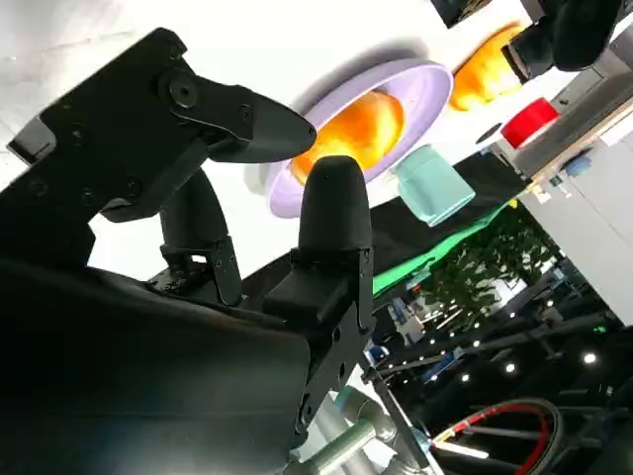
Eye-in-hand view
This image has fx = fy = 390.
At what distance from the camera does the spot at (x=566, y=228) appear?
(a) 1.080 metres
(b) 0.493 metres
(c) 2.366 metres
(c)
how far away is the spot at (x=614, y=73) from the camera in this shot
(a) 0.997 metres
(b) 1.733 metres
(c) 3.012 metres
(b)
Report the depth value at the spot at (x=263, y=92).
(a) 0.343 metres
(b) 0.239 metres
(c) 0.494 metres
(b)
Measure the straight-line distance from the spot at (x=566, y=228) to the mug at (x=435, y=188).
(a) 1.211 metres
(b) 2.303 metres
(b)
I'd like the distance from the camera to the spot at (x=449, y=368).
(a) 4.741 metres
(b) 7.917 metres
(c) 2.839 metres
(a)
